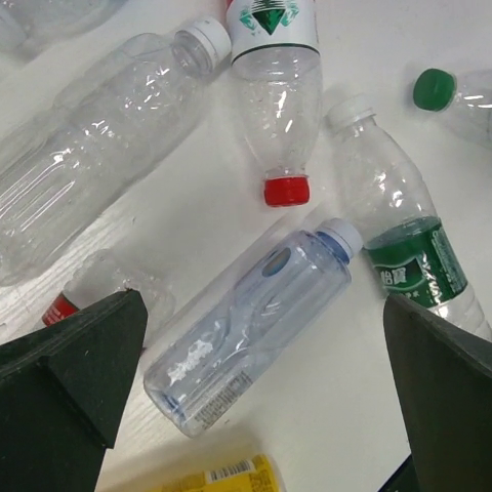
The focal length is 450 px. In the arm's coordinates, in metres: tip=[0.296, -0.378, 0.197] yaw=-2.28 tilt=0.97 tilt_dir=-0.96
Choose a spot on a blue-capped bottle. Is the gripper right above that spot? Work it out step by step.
Blue-capped bottle: at (211, 364)
Spot straight below the gripper: (187, 281)
Offset right in the image ≈ 0.011 m
Offset up in the image ≈ -0.053 m
Image right, in the arm's axes = (cos(yaw), sin(yaw)) = (cos(-2.28), sin(-2.28)) = (-0.651, -0.759)
Image up, in the arm's axes = (-sin(yaw), cos(yaw)) = (0.759, -0.651)
Move = offset right × image right + offset up × image up = 0.011 × (-0.651, -0.759) + (-0.053) × (0.759, -0.651) = (-0.047, 0.026) m
Goal = tip + move = (0.296, -0.378) + (-0.047, 0.026) = (0.249, -0.352) m
Length of the move = √((-0.047)² + 0.026²) = 0.054 m
Lined up (within 0.02 m)? 0.054 ≥ 0.02, so no
